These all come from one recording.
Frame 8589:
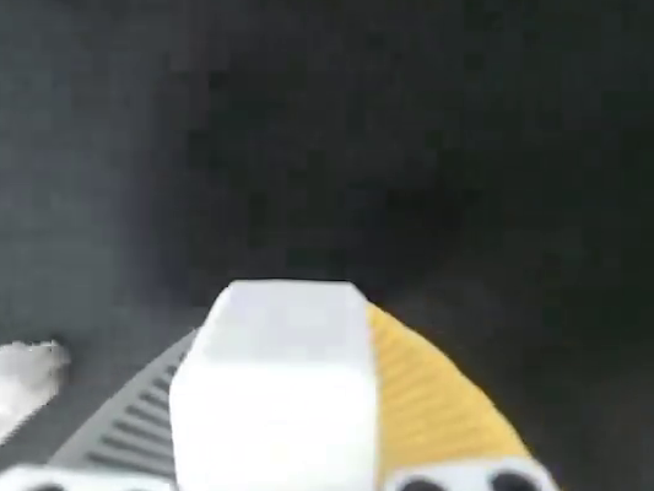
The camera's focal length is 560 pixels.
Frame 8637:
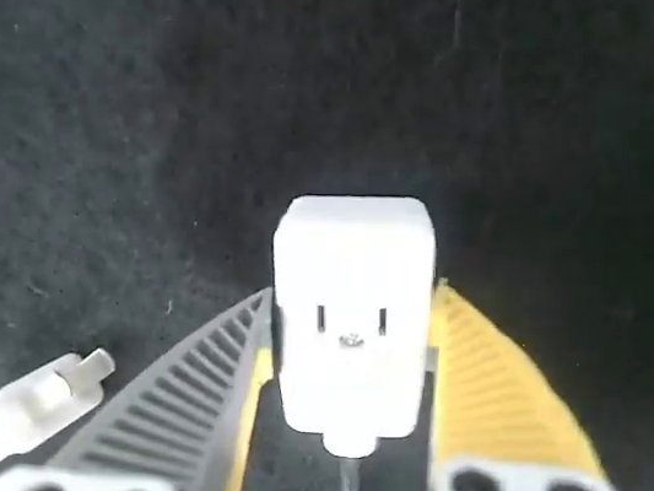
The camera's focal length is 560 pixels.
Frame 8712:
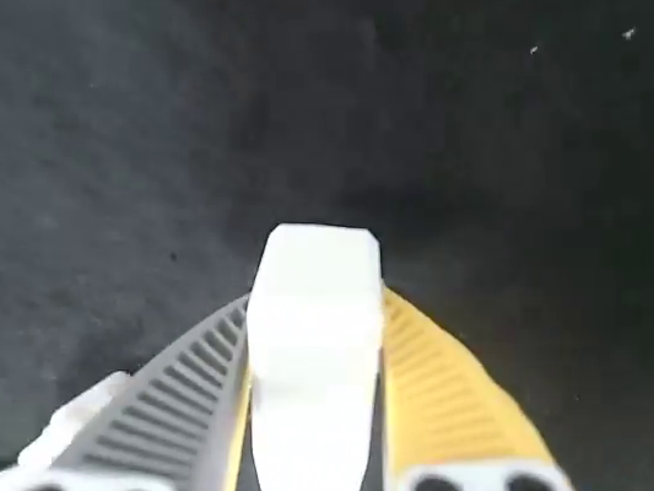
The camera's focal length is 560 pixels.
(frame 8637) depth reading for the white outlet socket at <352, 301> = 4 inches
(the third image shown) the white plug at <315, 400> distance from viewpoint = 4 inches
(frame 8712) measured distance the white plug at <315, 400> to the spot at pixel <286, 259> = 1 inch
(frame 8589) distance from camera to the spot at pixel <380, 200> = 5 inches
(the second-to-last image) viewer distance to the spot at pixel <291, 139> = 5 inches
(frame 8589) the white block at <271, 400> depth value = 3 inches
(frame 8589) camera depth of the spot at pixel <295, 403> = 3 inches
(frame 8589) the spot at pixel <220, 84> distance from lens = 4 inches
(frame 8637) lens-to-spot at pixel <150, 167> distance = 5 inches
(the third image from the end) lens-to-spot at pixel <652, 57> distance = 4 inches
